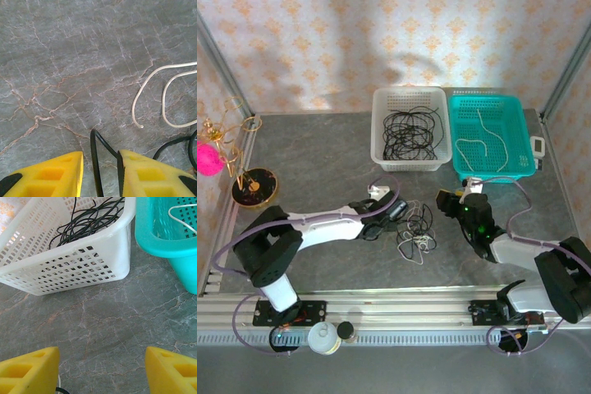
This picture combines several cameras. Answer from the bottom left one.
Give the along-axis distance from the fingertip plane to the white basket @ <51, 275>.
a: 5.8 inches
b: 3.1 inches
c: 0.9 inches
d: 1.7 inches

a

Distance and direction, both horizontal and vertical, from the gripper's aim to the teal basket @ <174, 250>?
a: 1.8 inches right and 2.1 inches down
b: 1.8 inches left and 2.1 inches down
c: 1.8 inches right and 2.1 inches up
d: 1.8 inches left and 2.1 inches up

c

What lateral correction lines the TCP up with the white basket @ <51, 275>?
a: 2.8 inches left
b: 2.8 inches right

a

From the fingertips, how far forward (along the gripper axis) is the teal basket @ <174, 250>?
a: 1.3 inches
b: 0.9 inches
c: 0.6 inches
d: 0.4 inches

a

